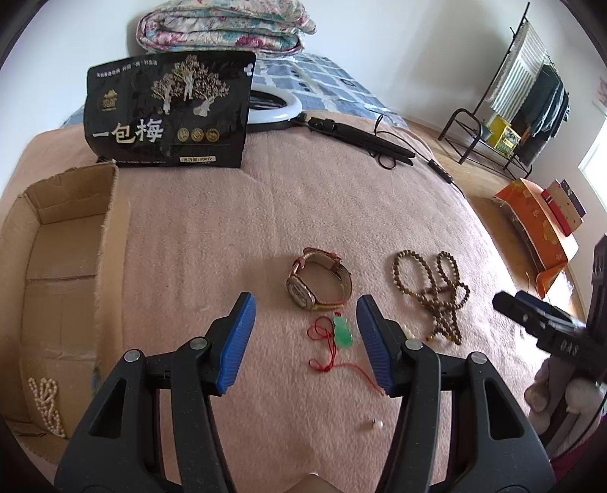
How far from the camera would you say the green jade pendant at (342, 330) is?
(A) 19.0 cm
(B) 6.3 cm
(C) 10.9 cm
(A)
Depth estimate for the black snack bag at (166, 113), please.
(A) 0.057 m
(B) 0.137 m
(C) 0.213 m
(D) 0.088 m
(C)
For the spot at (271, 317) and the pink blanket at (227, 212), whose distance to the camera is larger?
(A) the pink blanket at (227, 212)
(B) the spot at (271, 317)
(A)
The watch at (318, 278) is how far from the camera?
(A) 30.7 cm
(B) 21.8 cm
(B)
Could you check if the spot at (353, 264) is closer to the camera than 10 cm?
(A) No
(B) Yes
(A)
